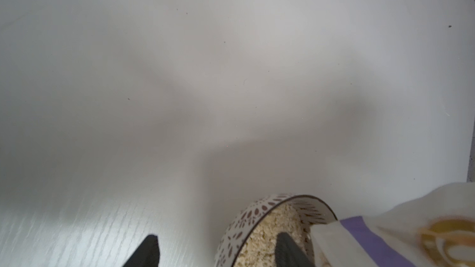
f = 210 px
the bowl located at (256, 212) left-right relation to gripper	Right.
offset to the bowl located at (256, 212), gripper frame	Right by 0.024 m, down by 0.025 m and forward by 0.035 m.
